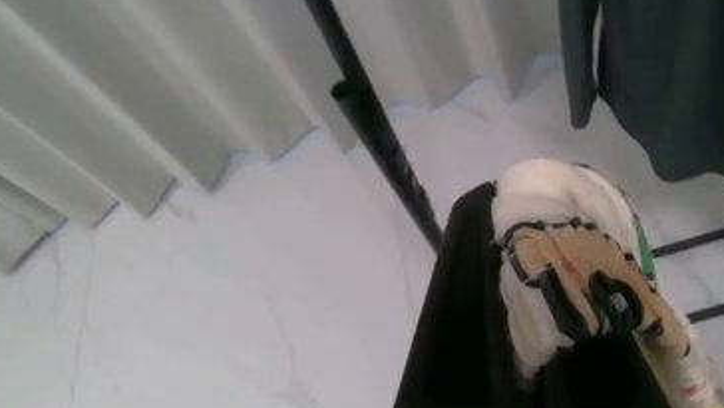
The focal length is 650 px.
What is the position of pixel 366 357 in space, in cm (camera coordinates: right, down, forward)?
(1.5, 30.3, 128.0)

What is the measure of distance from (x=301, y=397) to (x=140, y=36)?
0.77 m

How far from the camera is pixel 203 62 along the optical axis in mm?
1376

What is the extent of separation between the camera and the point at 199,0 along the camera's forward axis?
126.8cm

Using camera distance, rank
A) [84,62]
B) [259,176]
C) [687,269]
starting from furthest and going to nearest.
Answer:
[259,176] → [84,62] → [687,269]

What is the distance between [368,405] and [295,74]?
27.00 inches

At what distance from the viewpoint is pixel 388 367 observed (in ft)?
4.10

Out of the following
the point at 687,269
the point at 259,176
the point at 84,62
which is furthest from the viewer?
the point at 259,176

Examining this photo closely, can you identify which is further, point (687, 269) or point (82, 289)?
point (82, 289)

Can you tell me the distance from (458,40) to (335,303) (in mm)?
637

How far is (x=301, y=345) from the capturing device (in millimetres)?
1351

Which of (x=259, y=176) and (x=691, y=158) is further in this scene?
(x=259, y=176)

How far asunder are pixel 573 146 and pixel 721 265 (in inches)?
15.62

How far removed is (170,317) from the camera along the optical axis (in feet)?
4.95

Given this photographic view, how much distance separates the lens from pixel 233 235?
1.56m

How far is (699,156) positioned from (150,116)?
1.12 m

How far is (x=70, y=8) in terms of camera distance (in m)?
1.25

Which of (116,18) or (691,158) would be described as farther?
(116,18)

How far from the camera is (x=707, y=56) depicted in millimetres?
657

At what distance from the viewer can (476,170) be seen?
1416 mm

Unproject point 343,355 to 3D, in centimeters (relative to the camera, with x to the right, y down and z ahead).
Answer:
(-3.2, 30.3, 130.3)

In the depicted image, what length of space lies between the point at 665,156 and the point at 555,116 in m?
0.59

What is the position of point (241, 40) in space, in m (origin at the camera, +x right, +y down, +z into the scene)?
(-0.238, -0.332, 1.370)
